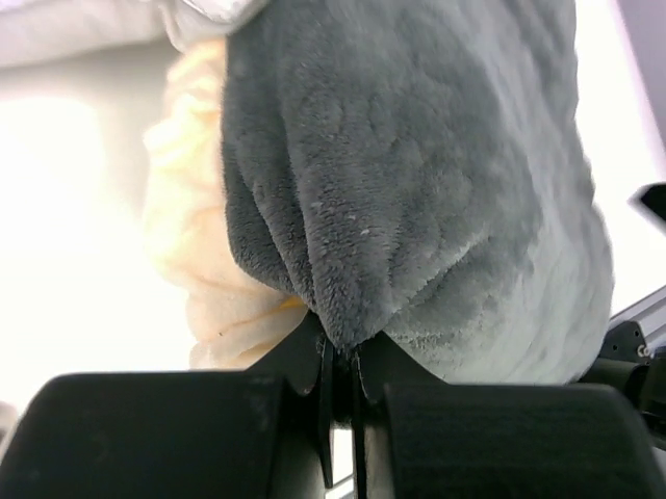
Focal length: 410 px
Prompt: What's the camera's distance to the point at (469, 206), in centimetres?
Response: 13.7 cm from the camera.

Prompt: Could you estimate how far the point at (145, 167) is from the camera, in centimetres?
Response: The point at (145, 167) sits about 31.8 cm away.

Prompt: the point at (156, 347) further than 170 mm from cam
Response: yes

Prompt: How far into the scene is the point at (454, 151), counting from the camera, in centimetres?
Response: The camera is 14.3 cm from the point at (454, 151).

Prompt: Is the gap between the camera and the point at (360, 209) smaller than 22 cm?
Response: yes

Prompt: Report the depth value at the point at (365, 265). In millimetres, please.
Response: 101 mm.

